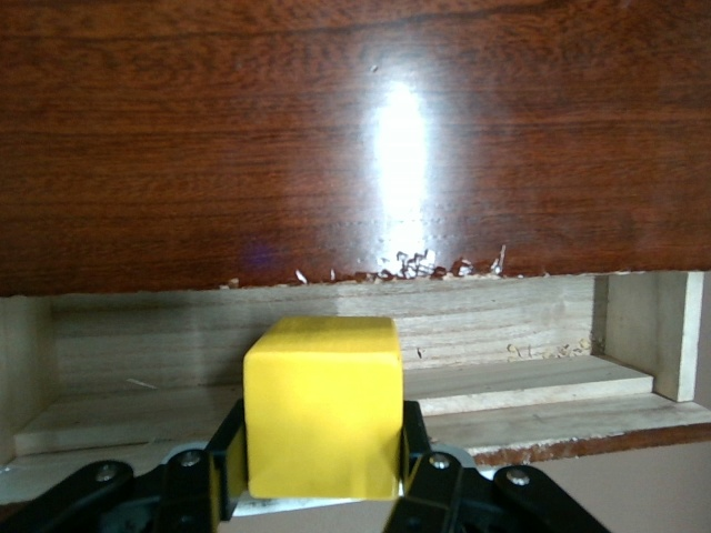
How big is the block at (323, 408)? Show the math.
True size ≈ 6.6 cm
Edge pixels: (323, 317), (323, 498)
Size in the image = 498 - 317 = 181 px
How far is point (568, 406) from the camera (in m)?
0.211
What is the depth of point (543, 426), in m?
0.194
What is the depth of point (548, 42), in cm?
14.7
